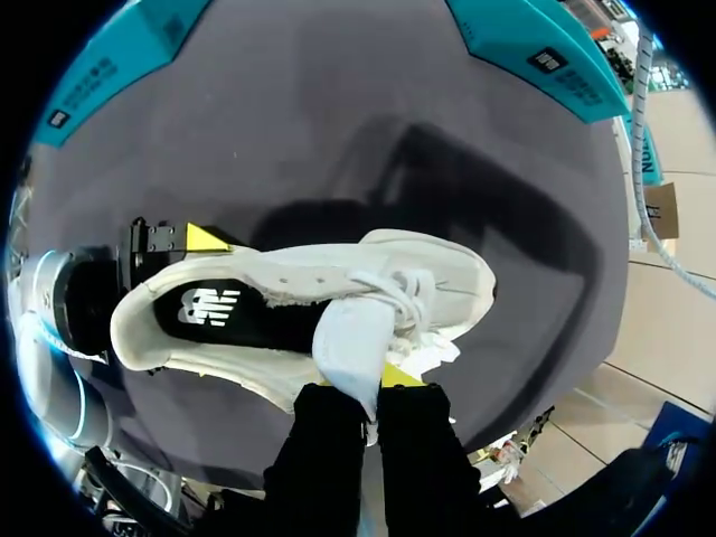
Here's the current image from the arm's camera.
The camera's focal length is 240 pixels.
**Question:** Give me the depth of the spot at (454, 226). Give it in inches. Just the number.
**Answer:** 9.0

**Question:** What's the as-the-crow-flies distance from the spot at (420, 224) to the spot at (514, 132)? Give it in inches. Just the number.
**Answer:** 8.0

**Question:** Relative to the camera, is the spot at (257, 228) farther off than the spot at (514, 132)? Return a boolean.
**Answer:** False

